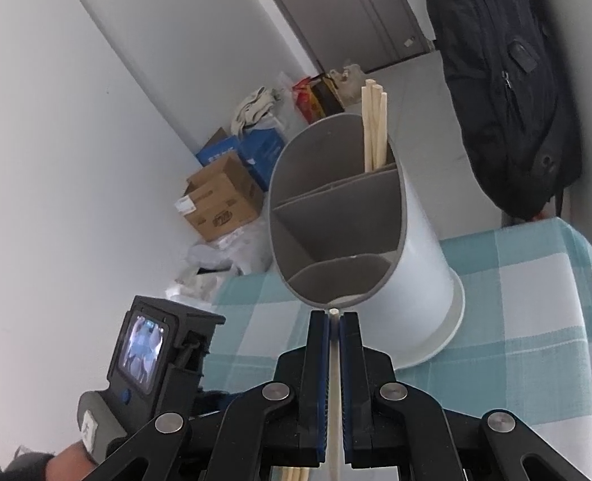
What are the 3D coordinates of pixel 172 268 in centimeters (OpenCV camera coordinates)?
(-47.5, 10.8, 126.7)

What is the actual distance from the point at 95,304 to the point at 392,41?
2346 millimetres

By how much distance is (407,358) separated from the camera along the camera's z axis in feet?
0.80

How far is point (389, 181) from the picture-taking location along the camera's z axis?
212 millimetres

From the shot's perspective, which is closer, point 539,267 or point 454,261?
point 539,267

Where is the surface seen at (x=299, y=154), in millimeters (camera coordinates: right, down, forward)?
(2, -67, 264)

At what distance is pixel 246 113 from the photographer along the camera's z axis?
1463 millimetres

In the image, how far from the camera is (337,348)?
10.5 centimetres

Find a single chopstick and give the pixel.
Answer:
(335, 460)

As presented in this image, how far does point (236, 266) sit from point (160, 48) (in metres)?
1.07

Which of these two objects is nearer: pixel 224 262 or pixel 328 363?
pixel 328 363

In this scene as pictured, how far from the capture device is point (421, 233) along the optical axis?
20.6 centimetres

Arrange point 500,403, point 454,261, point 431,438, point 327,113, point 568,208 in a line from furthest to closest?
1. point 327,113
2. point 568,208
3. point 454,261
4. point 500,403
5. point 431,438

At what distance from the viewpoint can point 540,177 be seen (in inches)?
13.55

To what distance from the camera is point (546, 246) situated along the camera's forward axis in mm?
250

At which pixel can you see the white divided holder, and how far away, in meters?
(354, 236), 0.258 meters

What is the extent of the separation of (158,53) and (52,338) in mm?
1254

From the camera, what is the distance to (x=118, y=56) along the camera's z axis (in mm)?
1163

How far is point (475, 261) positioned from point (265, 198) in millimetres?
1118

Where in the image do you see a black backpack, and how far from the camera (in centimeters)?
(499,67), 29.1 centimeters
